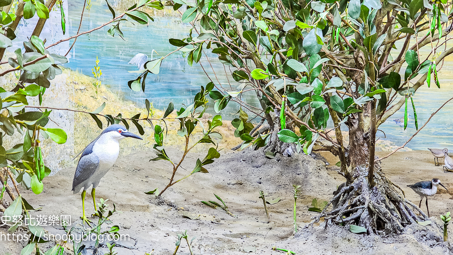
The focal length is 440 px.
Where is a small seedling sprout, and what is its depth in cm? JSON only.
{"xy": [295, 196], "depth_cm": 205.9}
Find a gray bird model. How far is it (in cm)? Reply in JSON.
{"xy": [98, 161], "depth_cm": 211.1}
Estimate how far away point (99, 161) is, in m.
2.113
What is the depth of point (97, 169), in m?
2.126
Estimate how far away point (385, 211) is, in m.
1.881
